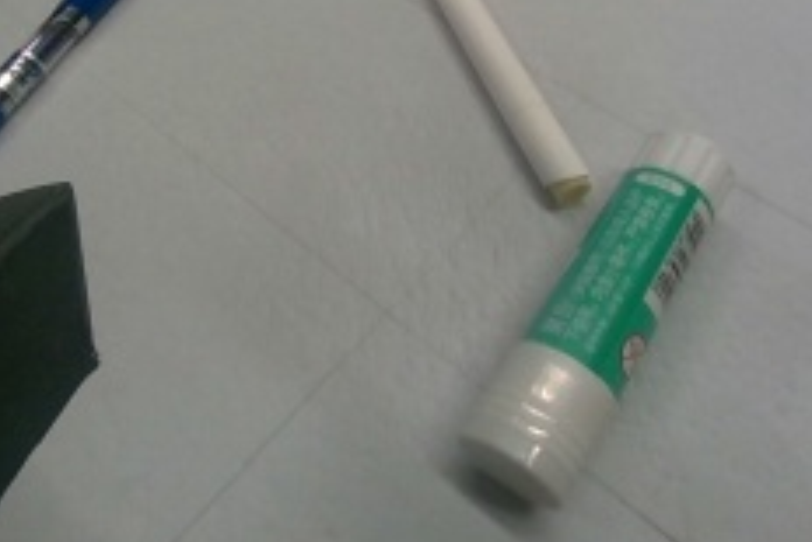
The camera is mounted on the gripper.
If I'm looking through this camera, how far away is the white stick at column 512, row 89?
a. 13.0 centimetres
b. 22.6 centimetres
b
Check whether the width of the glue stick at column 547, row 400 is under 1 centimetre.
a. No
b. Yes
a
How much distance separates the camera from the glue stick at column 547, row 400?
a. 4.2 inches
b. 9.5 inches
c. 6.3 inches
c
